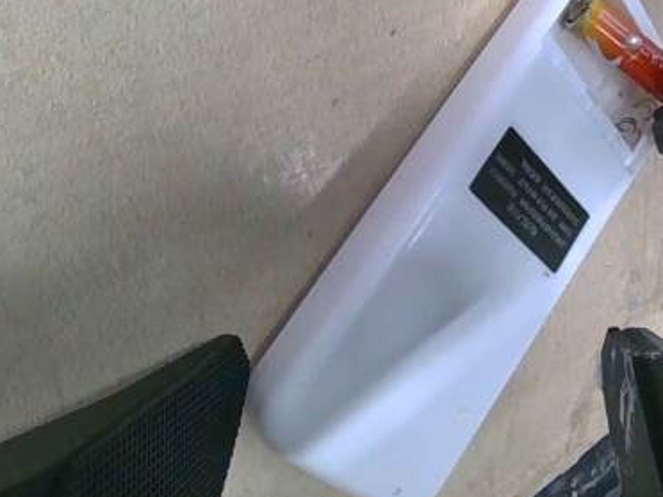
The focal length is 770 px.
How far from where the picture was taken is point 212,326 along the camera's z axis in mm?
159

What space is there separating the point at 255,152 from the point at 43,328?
0.159 ft

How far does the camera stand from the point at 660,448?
10.6cm

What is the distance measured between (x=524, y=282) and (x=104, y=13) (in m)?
0.101

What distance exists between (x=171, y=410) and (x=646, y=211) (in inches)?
6.18

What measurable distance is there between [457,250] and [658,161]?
9.2 centimetres

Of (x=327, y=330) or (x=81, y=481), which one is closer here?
(x=81, y=481)

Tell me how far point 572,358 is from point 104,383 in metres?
0.128

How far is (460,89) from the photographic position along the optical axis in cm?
16.4

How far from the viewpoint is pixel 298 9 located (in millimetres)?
150

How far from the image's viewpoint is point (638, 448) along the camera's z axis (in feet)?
0.384

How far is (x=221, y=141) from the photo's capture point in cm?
15.0

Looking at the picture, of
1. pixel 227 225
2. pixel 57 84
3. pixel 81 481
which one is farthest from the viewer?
pixel 227 225

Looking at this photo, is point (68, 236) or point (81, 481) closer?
point (81, 481)

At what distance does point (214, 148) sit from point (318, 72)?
26mm

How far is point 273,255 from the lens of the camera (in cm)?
16.1

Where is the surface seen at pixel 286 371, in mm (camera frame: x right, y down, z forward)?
(-8, 23, 151)

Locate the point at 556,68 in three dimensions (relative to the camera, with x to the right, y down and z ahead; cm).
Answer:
(5.0, -4.0, 16.3)

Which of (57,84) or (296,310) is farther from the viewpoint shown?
(296,310)

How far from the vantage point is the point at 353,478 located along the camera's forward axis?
0.526ft

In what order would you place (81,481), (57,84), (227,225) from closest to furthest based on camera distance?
(81,481)
(57,84)
(227,225)

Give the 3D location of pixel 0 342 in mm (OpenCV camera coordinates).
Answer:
(-54, 16, 141)

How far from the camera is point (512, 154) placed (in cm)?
16.1
